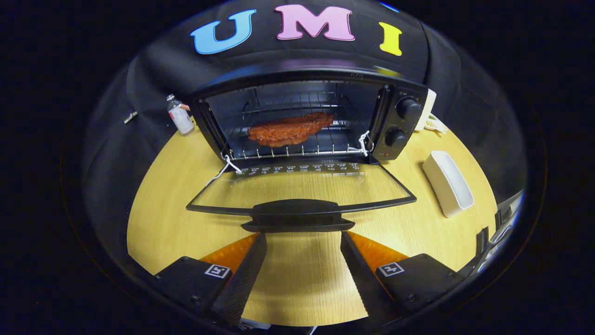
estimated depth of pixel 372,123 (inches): 7.6
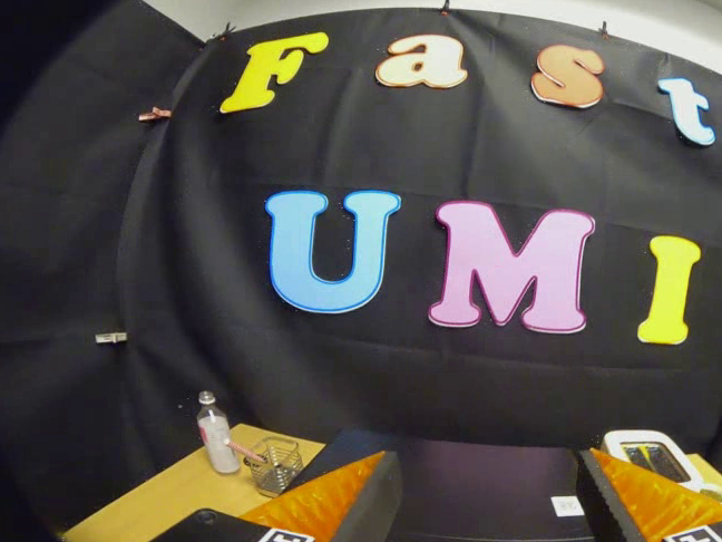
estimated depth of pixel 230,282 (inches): 35.8
